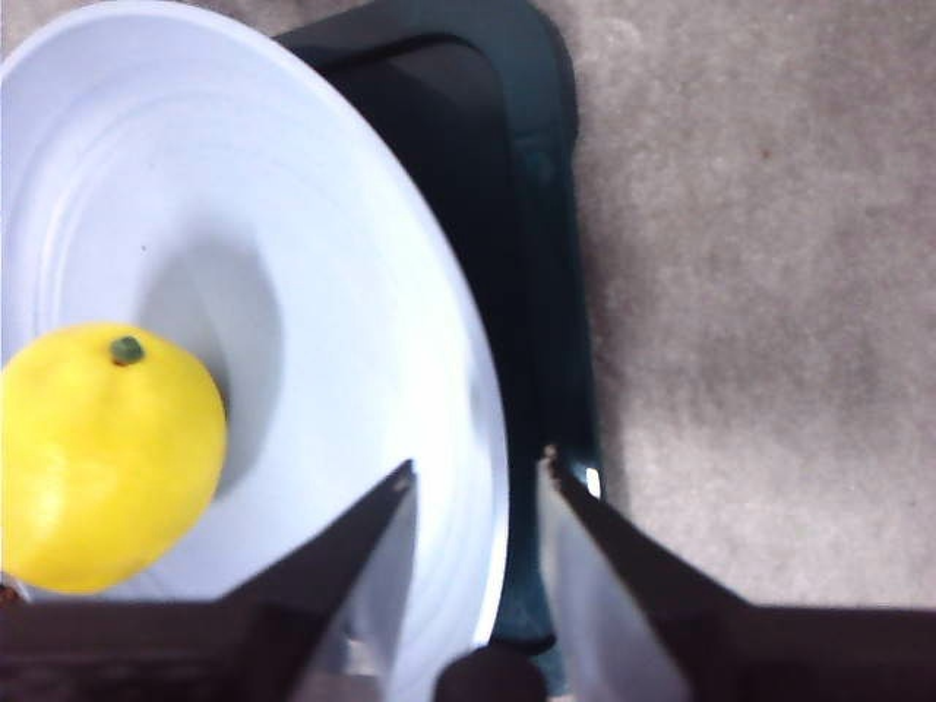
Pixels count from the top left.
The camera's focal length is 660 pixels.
**Question:** Which side of the image would the lemon located at [101, 461] move toward on its way to the plate located at [293, 220], the left or the right?
**Answer:** right

**Question:** in the photo, does the lemon located at [101, 461] have to go down or up to get to the plate located at [293, 220]?
**Answer:** up

